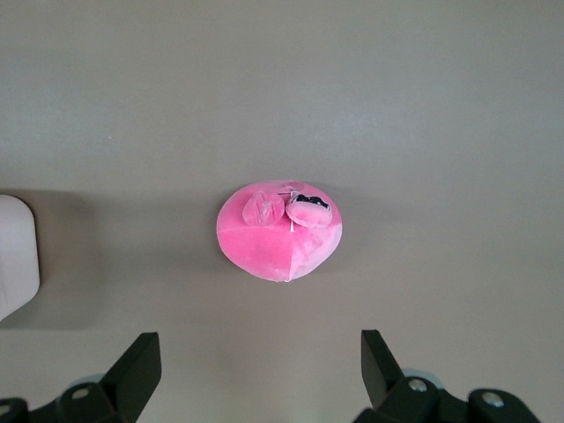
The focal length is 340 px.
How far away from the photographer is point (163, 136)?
0.559 metres

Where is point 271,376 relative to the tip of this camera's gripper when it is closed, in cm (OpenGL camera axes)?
(-1.2, -24.7, -47.1)

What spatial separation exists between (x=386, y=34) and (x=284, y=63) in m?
0.165

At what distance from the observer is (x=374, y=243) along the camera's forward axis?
589mm

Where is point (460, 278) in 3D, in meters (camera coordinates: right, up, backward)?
(0.311, -0.115, -0.599)

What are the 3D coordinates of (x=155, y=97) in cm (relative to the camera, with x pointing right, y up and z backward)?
(-20.8, 18.6, -54.8)

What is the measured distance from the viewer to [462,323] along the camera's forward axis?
24.18 inches

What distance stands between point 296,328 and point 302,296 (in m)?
0.062

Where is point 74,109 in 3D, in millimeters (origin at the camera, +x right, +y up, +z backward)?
(-342, 168, -551)

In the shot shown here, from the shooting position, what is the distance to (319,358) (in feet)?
2.060

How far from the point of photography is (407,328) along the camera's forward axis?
616 mm

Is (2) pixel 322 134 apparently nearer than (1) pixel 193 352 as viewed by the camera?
Yes

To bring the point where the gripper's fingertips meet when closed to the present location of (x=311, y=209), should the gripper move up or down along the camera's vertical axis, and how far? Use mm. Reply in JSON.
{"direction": "up", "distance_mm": 65}

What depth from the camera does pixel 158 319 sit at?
0.615 meters

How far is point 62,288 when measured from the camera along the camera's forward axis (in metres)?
0.604

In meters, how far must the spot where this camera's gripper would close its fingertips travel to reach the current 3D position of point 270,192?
0.322

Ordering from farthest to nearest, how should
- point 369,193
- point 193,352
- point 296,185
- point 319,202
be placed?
point 193,352 > point 369,193 > point 296,185 > point 319,202

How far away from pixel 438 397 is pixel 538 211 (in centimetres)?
61.7

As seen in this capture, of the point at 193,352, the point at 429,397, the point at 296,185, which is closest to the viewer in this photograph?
the point at 429,397

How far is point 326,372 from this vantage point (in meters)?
0.633

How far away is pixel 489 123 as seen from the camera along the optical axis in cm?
55.2

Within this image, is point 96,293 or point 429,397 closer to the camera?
point 429,397

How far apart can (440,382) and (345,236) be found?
1.111ft

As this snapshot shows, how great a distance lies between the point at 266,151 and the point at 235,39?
180 mm

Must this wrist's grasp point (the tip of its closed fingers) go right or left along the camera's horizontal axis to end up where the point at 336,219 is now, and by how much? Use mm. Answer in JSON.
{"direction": "right", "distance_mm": 92}

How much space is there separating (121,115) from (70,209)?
0.186 metres
